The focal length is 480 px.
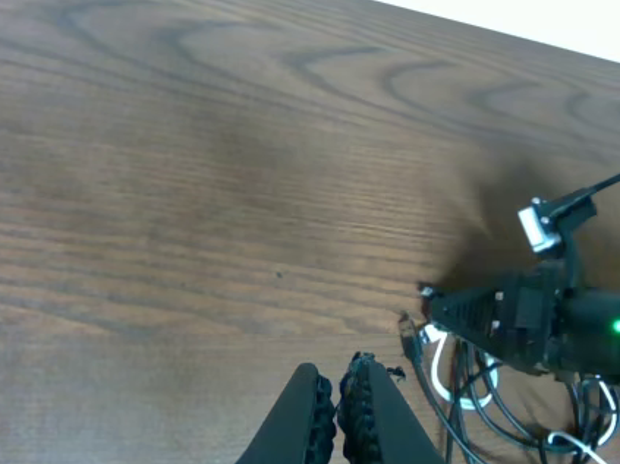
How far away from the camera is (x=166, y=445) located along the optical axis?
31.4 cm

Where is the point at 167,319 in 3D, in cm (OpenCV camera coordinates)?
(-9.8, 6.1, 33.9)

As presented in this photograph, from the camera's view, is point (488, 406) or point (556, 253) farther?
point (488, 406)

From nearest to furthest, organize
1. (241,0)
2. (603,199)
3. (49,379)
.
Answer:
(49,379), (241,0), (603,199)

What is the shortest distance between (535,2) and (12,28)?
51.1cm

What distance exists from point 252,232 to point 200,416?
137mm

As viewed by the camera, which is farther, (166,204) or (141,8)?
(141,8)

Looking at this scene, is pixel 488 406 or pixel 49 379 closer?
pixel 49 379

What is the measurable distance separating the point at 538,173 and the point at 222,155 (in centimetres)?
32.7

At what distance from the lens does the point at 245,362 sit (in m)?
0.34

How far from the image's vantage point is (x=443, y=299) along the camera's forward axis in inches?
14.49

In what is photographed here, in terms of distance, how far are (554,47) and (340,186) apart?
0.37 m

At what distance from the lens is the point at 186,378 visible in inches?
12.99

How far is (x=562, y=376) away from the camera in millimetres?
318

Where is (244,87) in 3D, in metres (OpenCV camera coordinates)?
(-0.057, -0.127, 0.418)

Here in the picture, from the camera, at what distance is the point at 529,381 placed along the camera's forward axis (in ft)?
1.32

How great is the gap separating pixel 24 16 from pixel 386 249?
343 mm

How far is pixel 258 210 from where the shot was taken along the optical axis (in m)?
0.38

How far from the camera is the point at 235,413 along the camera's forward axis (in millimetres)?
331

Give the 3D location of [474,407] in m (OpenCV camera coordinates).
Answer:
(0.134, 0.143, 0.381)

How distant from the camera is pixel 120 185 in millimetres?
360

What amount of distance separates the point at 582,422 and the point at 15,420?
43.4cm

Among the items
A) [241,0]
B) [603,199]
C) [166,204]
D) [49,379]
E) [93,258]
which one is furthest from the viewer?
[603,199]
